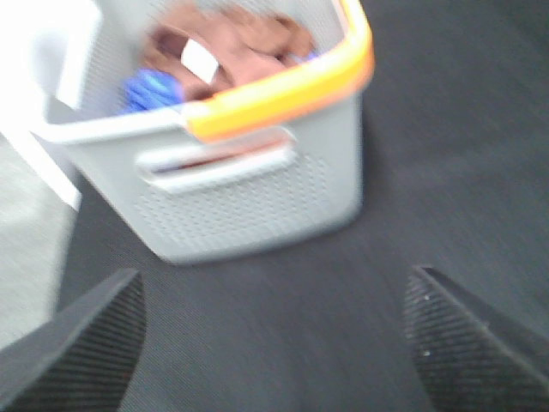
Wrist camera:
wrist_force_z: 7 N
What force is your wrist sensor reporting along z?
My wrist sensor reports a force of 7 N along z.

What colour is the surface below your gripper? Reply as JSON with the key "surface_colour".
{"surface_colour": "black"}

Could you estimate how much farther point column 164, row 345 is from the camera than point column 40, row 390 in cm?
32.2 cm

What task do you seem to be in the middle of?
Possibly moving cloth items into or out of a basket

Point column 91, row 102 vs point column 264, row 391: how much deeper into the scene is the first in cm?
6.2 cm

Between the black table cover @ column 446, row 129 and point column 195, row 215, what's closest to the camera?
point column 195, row 215

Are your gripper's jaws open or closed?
Open, holding nothing

